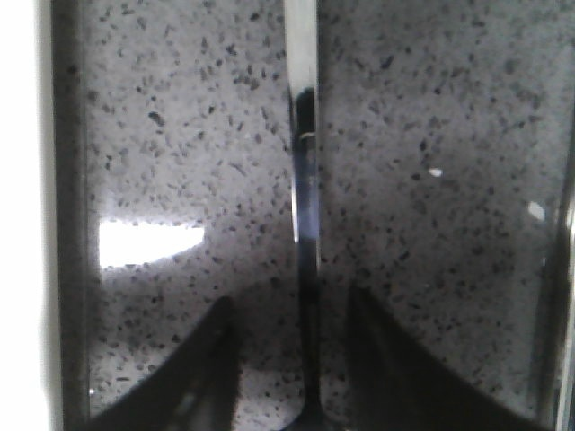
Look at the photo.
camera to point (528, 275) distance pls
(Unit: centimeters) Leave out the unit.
12.3
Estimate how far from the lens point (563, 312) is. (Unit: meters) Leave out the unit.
0.124
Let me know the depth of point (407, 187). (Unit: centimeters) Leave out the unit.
12.0
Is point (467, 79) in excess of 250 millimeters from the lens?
No.
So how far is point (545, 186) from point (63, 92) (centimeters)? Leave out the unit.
13.0
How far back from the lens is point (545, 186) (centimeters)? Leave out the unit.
12.0
